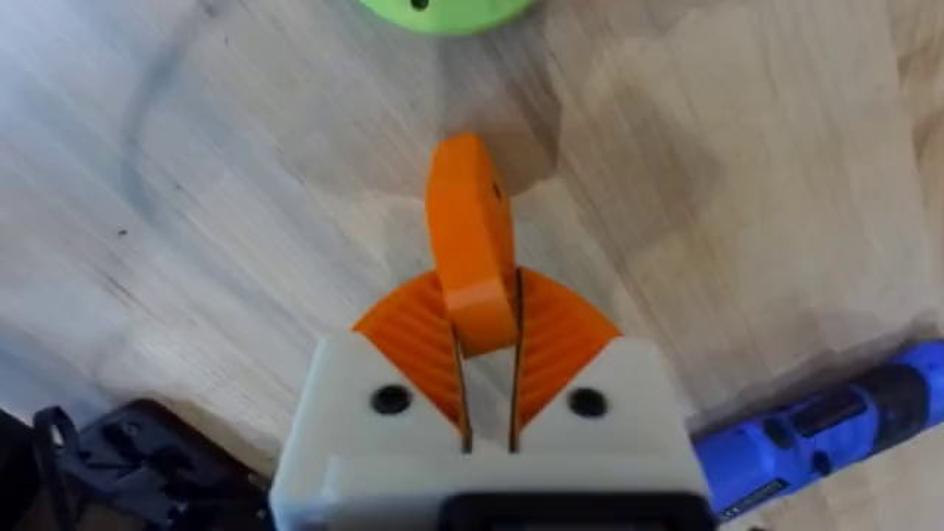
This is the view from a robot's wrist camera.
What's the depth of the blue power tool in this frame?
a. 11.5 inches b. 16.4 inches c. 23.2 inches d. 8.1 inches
a.
